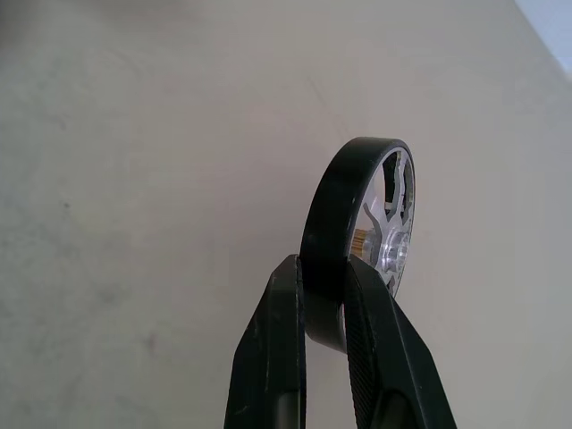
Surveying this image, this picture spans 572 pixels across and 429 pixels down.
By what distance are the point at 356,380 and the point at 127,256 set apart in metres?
0.101

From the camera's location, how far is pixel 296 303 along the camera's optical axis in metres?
0.075

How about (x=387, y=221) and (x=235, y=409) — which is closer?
(x=235, y=409)

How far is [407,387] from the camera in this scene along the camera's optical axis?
60mm

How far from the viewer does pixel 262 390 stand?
0.060m

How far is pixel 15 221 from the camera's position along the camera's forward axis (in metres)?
0.126

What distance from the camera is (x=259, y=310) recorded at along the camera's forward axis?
0.075 meters

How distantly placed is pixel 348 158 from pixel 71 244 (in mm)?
107

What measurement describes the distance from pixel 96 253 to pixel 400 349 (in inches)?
4.60

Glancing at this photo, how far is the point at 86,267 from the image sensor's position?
0.432 feet

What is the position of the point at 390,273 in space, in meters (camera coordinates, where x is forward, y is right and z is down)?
(0.139, 0.043, 0.023)

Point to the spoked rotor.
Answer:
[357,215]

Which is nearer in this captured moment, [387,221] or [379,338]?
[379,338]

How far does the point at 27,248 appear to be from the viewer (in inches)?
4.93

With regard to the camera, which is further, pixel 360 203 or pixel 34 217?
pixel 34 217

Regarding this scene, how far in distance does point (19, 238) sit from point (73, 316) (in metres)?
0.034

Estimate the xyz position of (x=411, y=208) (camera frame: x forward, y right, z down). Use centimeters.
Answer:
(14.8, 5.4, -0.2)

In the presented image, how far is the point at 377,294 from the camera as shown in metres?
0.078
